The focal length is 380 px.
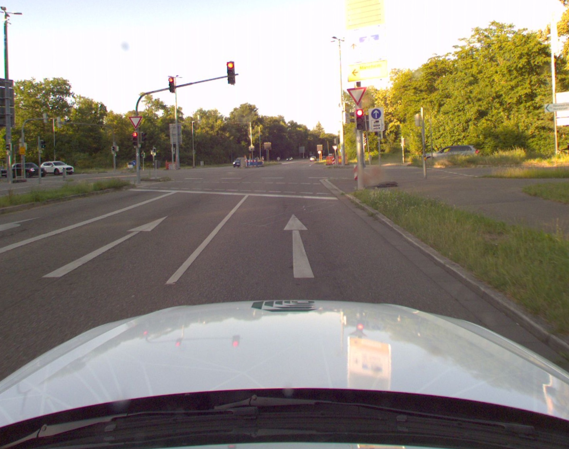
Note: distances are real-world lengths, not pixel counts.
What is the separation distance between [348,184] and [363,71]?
5.30 metres

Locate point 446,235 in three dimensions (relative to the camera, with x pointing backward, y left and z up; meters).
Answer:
(-6.31, -2.57, -0.14)

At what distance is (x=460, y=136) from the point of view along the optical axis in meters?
47.4

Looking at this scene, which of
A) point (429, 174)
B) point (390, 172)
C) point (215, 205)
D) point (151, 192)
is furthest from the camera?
point (390, 172)

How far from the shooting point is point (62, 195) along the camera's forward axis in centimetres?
1393

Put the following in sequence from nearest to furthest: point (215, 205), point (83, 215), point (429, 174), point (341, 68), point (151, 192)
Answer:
1. point (83, 215)
2. point (215, 205)
3. point (341, 68)
4. point (151, 192)
5. point (429, 174)

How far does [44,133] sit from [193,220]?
3319 inches

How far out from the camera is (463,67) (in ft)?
187

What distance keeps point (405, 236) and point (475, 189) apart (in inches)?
292

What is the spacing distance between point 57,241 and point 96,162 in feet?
238

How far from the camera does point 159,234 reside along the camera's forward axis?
301 inches

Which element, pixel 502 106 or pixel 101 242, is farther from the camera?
pixel 502 106

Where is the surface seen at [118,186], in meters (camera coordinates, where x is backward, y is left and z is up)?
(-17.95, 7.85, 1.79)

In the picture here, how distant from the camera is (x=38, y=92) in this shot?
2831 inches

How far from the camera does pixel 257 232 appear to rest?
24.9ft

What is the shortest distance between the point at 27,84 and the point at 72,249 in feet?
279

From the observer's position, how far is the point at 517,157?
26319 millimetres

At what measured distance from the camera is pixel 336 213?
987 centimetres

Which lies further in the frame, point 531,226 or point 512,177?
point 512,177

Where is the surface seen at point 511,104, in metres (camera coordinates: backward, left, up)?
(-50.15, -30.41, 15.95)

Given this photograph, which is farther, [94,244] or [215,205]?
[215,205]

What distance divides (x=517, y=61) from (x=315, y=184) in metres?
43.9

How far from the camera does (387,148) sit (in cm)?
6389
